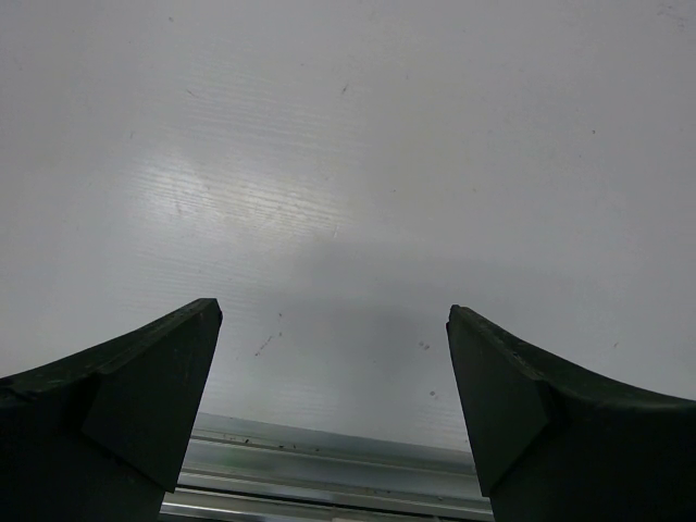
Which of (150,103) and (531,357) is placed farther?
(150,103)

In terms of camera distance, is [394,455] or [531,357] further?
[394,455]

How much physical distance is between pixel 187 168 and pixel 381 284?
17.4 cm

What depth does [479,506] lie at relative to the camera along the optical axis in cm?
37.3

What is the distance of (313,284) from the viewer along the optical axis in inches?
13.21

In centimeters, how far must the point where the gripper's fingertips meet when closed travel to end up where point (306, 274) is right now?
18.7

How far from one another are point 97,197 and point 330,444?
10.50 inches

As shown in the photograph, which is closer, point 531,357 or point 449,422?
point 531,357

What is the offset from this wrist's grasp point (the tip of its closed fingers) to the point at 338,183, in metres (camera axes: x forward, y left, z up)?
(0.183, 0.001, 0.080)

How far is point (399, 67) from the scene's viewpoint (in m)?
0.331

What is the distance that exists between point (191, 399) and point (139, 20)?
312mm

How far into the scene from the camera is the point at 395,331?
34.2 centimetres

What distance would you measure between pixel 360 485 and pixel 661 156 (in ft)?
1.235

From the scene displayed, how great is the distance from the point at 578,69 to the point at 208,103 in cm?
29.4

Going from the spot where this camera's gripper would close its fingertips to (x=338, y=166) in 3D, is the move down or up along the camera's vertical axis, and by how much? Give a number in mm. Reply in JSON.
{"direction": "up", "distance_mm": 93}

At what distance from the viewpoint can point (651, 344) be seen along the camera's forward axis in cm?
35.8

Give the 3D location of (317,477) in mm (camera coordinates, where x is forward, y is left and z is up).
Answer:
(364, 27, -182)

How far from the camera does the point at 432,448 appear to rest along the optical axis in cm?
35.1

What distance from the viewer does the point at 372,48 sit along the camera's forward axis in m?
0.329

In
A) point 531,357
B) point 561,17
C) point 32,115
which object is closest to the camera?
point 531,357

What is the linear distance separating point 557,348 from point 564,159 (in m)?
0.155

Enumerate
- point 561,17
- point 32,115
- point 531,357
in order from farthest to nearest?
point 561,17 > point 32,115 > point 531,357

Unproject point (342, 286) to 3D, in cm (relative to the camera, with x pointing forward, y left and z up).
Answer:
(33.7, 0.5, -1.7)

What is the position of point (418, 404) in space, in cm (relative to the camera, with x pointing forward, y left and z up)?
(34.7, -5.7, -11.3)

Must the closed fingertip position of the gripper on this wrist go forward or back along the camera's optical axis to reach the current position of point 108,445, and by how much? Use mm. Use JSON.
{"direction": "back", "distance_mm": 68}

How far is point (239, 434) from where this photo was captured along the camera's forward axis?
1.140 feet

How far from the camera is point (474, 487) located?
14.67 inches
